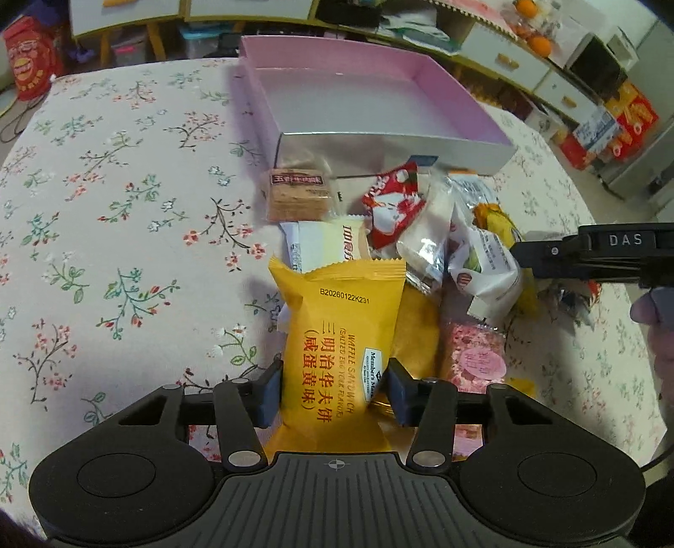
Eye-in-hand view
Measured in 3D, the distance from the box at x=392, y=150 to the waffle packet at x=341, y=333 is 16.5 centimeters.
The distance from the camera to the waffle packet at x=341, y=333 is 12.5 centimeters.
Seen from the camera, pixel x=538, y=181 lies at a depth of 30.0 centimeters.
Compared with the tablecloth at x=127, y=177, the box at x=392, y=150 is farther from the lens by 4.8 centimeters.
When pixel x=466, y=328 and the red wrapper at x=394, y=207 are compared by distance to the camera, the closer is pixel x=466, y=328.
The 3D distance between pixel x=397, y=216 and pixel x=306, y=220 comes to 6.0 centimeters.
